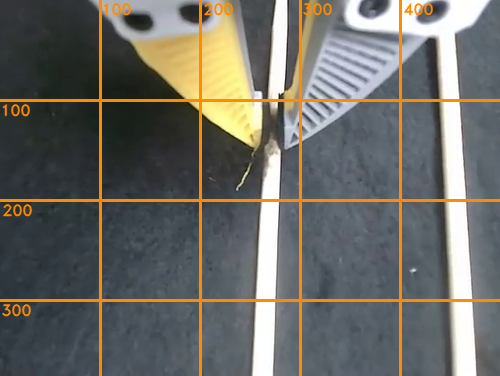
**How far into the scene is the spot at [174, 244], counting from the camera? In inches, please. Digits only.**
5.3

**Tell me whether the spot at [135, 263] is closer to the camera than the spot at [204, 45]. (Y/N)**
N

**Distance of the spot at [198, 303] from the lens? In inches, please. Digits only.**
5.0

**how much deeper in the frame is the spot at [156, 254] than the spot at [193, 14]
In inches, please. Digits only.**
2.3

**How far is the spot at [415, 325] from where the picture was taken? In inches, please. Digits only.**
5.2

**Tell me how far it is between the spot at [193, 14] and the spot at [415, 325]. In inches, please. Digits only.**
4.9

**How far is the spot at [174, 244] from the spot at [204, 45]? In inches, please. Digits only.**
3.0

